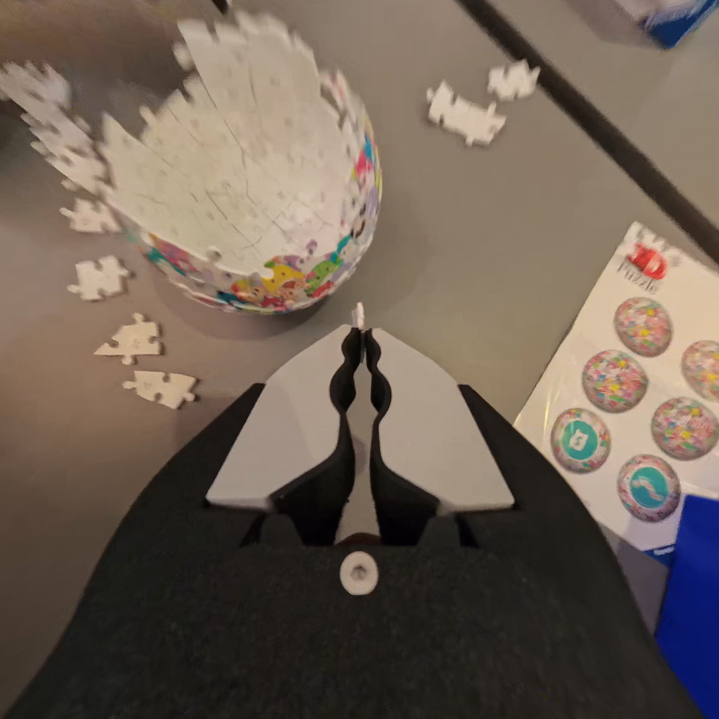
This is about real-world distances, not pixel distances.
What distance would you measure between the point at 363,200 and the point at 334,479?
119 millimetres

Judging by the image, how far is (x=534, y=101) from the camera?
0.251 meters

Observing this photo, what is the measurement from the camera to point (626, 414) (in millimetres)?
225

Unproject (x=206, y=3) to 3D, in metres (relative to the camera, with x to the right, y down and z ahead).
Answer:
(-0.123, -0.284, 0.249)

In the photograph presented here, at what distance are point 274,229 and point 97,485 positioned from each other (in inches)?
8.29

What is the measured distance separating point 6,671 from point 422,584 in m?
0.314

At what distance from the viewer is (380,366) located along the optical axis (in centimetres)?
10.1

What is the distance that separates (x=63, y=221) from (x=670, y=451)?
46.9 cm

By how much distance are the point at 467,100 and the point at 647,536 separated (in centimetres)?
35.2

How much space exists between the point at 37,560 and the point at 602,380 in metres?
0.402

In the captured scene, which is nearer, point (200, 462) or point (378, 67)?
point (200, 462)

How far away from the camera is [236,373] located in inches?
8.73

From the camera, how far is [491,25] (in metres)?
0.256

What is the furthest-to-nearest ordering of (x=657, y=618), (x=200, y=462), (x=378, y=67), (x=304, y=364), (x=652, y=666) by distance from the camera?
(x=378, y=67)
(x=657, y=618)
(x=304, y=364)
(x=200, y=462)
(x=652, y=666)

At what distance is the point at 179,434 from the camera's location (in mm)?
216

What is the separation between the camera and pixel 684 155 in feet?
0.818

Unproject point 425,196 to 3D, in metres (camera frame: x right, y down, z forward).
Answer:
(0.051, -0.125, 0.240)

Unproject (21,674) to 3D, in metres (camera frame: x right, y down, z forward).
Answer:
(-0.209, 0.194, 0.196)

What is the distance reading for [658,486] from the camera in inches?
8.66

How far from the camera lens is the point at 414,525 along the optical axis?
0.071m

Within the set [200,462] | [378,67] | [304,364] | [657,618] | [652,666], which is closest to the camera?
[652,666]

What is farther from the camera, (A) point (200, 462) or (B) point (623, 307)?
(B) point (623, 307)

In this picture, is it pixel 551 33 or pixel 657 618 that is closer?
pixel 657 618
